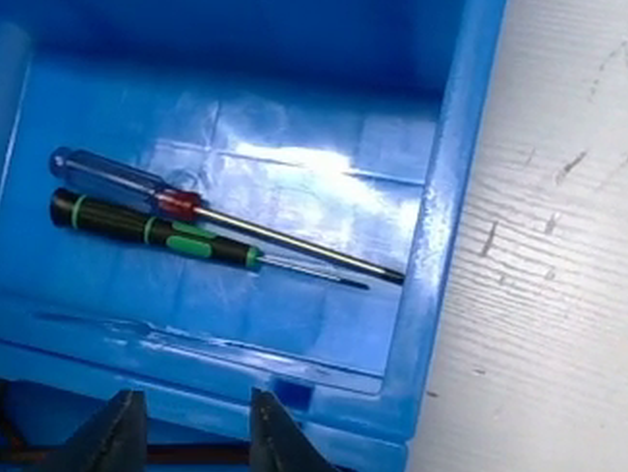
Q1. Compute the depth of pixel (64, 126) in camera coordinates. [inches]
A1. 14.3 in from the camera.

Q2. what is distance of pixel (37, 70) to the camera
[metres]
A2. About 0.370 m from the camera.

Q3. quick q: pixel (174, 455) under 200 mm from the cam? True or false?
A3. False

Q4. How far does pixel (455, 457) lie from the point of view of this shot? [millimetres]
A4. I'd estimate 314 mm.

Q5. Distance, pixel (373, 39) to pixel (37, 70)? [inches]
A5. Looks like 6.8 in.

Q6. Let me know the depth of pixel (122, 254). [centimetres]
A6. 34.8 cm or so.

